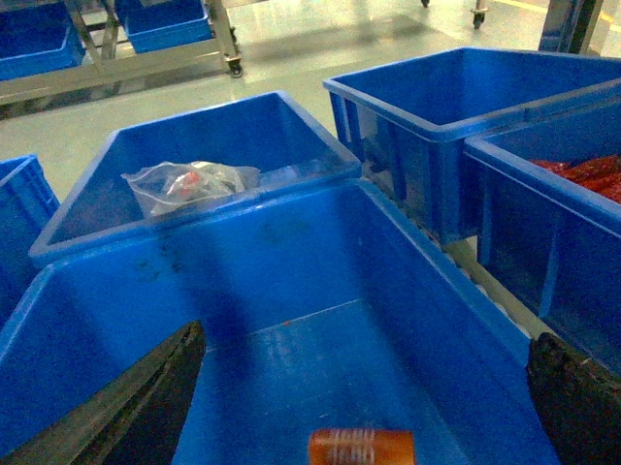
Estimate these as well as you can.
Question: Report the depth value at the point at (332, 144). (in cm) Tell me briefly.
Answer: Estimated at 50.0 centimeters.

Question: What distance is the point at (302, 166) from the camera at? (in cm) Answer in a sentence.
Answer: It's about 72.4 centimeters away.

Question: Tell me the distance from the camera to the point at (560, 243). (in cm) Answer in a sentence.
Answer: I'd say 35.5 centimeters.

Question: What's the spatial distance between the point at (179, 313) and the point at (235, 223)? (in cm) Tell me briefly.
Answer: About 13.1 centimeters apart.

